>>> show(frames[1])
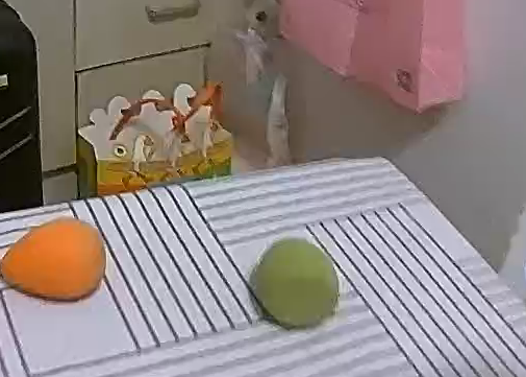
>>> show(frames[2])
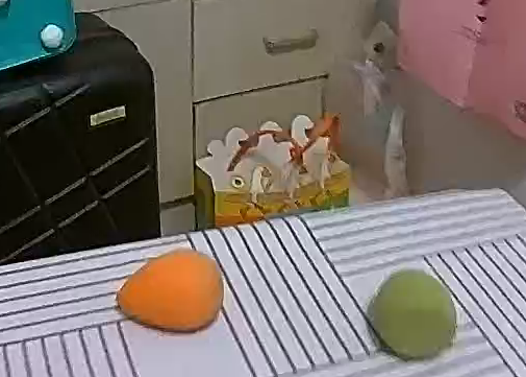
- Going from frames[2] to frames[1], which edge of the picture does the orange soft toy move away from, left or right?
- Right
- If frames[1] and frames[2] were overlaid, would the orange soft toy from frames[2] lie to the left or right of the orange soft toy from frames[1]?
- Right
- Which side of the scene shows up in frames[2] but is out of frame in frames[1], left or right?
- Left
